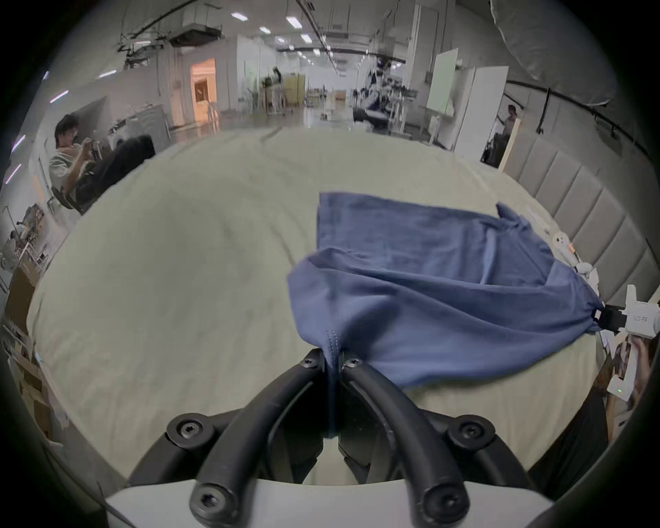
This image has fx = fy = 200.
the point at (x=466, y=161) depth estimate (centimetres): 70.7
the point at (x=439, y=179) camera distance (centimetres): 46.0
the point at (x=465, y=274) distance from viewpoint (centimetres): 22.7
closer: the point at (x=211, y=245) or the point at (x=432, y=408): point at (x=432, y=408)
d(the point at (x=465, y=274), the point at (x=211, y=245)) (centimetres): 34.6
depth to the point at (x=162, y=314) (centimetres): 16.1
